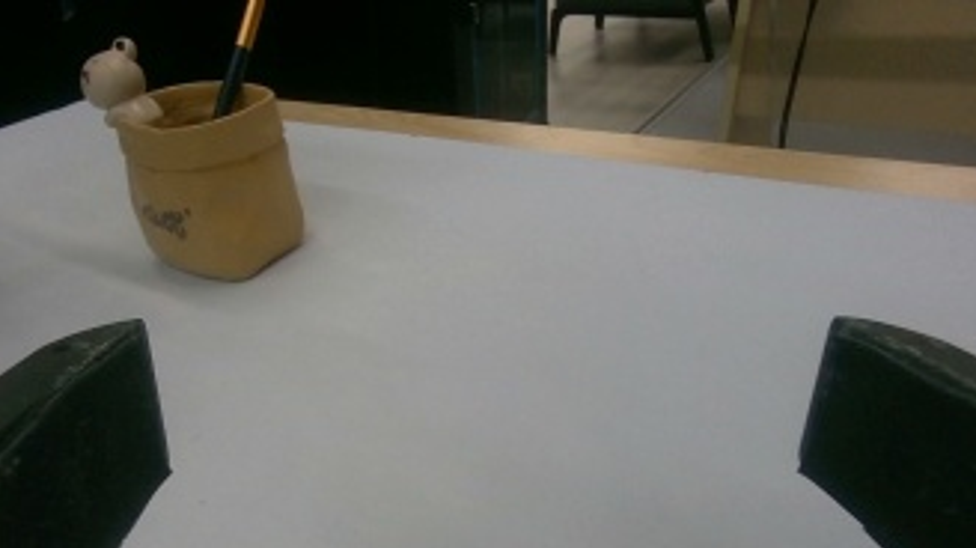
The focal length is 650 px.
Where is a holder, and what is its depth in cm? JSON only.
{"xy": [212, 183], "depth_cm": 28.9}
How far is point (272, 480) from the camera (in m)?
0.212
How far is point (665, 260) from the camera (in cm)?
29.4
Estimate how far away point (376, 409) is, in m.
0.234
